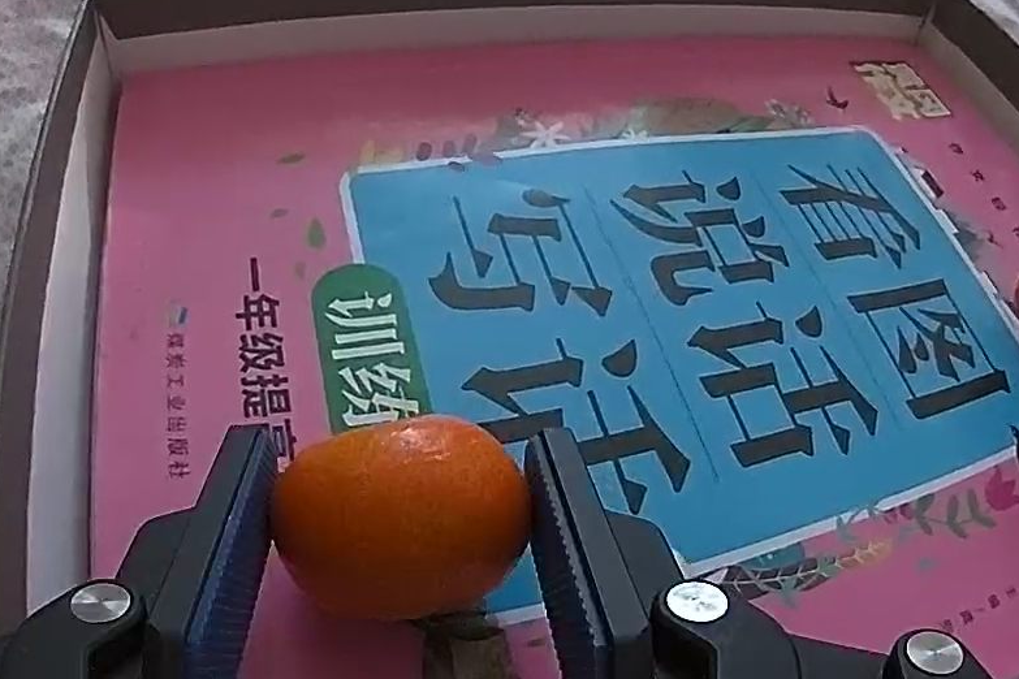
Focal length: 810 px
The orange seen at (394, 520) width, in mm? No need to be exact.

36

